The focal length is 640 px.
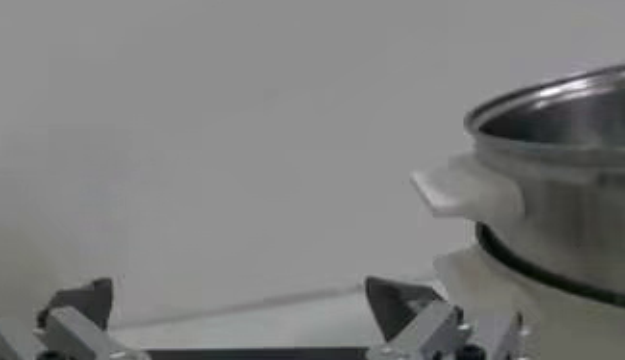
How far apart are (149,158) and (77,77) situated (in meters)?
0.122

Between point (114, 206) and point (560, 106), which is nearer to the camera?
point (560, 106)

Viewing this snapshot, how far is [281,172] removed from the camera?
2.330ft

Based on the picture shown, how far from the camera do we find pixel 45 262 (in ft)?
2.371

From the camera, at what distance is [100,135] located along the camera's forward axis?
2.274 ft

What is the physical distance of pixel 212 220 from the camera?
0.719 m

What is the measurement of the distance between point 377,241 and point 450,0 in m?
0.267

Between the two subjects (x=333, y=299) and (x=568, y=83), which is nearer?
(x=568, y=83)

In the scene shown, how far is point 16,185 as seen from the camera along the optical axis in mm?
702

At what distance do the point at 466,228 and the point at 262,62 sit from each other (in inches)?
11.21

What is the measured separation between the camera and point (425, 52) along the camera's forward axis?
688 mm

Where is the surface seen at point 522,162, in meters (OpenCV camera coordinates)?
(0.102, -0.009, 0.338)

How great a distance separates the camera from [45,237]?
716 mm

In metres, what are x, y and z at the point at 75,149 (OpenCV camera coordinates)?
(-0.272, -0.035, 0.695)

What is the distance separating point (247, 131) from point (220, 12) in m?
0.133

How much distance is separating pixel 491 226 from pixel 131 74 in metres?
0.442

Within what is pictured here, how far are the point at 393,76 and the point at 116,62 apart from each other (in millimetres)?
301

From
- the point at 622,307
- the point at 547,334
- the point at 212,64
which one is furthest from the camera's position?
the point at 212,64

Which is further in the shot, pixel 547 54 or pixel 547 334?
pixel 547 54

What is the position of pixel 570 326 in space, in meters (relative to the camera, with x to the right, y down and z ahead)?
(0.123, 0.071, 0.339)

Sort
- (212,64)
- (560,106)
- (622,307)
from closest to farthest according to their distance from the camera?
(622,307) < (560,106) < (212,64)

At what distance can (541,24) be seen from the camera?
2.252ft

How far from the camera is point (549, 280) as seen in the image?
34.1 cm
